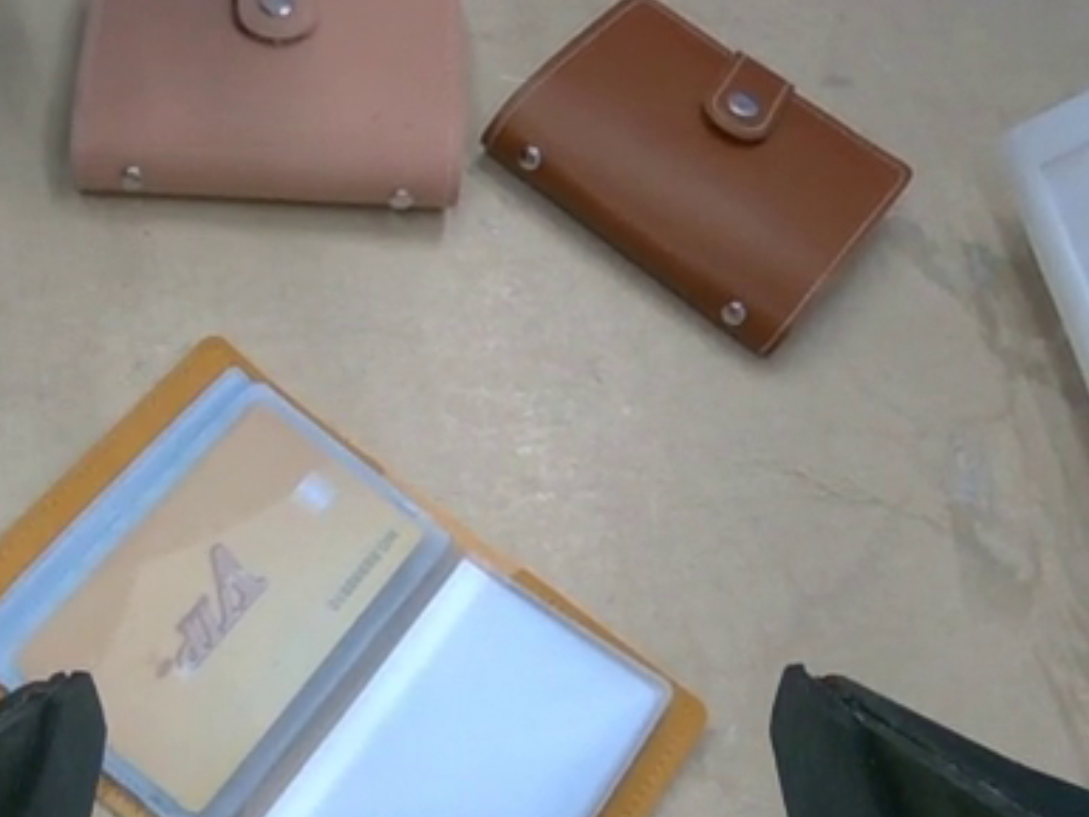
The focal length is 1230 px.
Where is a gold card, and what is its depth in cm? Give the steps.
Pixel: (205, 623)
Opposite edges: (136, 526), (311, 674)
Apparent span = sqrt((311 - 136)^2 + (674 - 526)^2) = 229 px
True span: about 5.4 cm
Depth = focal length * true span / apparent span = 1230 * 5.4 / 229 = 29.0 cm
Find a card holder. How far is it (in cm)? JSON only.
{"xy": [479, 629], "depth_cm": 29.6}
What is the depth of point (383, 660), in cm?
29.1
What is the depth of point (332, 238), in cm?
34.5
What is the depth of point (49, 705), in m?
0.129
